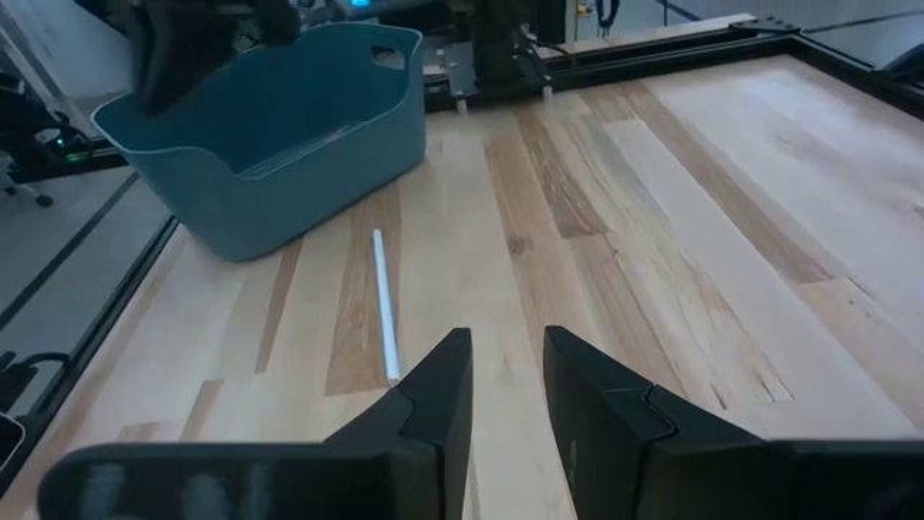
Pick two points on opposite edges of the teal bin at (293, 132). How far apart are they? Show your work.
Actual size ≈ 24.5 cm
Edge pixels: (153, 189), (422, 93)
Size in the image = √((422 - 153)² + (189 - 93)²) = 286 px
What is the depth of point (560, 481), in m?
0.235
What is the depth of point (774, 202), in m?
0.377
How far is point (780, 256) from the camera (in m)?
0.331
